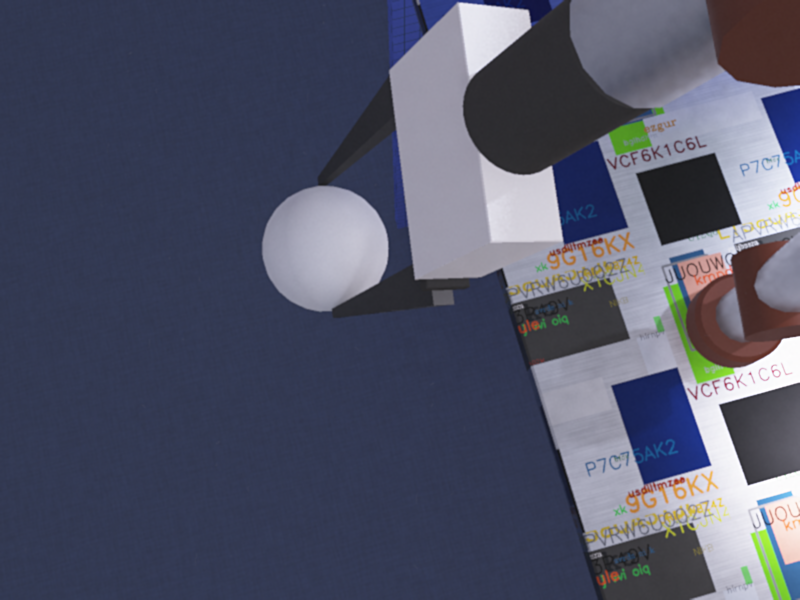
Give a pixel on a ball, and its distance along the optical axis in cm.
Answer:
(324, 247), 48.0 cm

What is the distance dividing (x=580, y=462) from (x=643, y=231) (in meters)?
0.211

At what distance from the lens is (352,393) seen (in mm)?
1646

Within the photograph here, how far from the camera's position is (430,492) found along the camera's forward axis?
1.605m

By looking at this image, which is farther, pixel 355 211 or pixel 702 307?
pixel 702 307

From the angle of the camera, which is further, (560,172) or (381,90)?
(560,172)

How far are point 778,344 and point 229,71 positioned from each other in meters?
1.277

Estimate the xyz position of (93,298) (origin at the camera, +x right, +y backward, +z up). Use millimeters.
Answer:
(-539, -1691, 3)

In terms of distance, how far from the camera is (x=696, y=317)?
2.599 ft

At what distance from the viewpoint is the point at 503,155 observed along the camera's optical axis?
1.070 feet

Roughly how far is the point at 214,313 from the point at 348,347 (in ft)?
0.798

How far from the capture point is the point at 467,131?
0.342 m

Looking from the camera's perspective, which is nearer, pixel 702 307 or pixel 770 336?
pixel 770 336

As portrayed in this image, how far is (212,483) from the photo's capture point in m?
1.611

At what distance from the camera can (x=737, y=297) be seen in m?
0.723

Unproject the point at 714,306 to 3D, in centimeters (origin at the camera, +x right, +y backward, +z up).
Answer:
(25.9, -79.1, -0.5)

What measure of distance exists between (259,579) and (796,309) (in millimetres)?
1126

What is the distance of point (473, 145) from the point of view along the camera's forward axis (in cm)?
33.9
